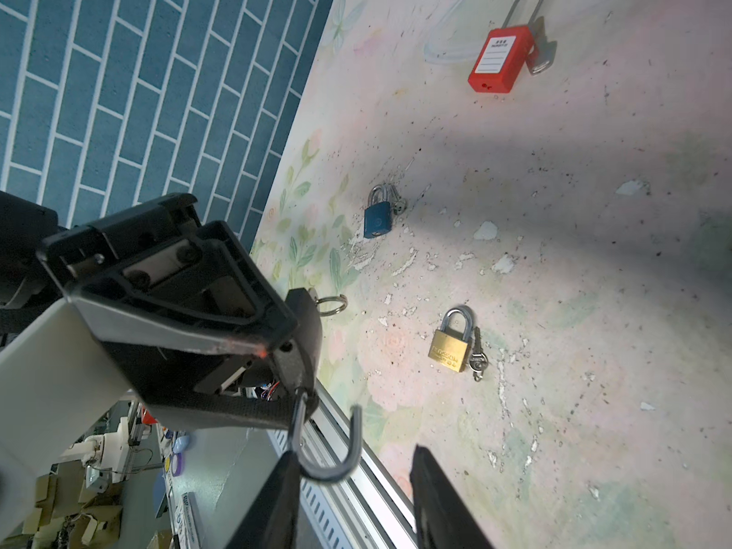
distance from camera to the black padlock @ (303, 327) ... 5 inches
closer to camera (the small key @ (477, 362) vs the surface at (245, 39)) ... the small key @ (477, 362)
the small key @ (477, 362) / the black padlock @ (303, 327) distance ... 8 inches
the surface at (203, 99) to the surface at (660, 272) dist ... 27 inches
